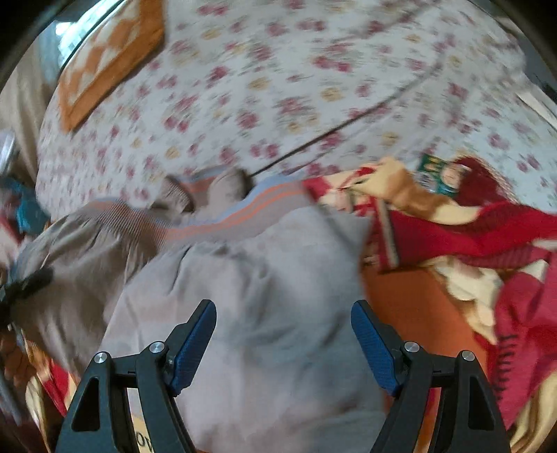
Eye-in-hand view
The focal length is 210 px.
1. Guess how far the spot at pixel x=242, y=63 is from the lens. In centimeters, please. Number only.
23.1
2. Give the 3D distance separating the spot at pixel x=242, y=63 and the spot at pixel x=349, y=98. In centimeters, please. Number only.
16.7
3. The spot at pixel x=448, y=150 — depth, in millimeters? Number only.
214
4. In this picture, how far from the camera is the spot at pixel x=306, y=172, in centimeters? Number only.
29.3
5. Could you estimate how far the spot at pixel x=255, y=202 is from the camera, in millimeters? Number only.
224
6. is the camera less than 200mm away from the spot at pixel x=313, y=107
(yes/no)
No.
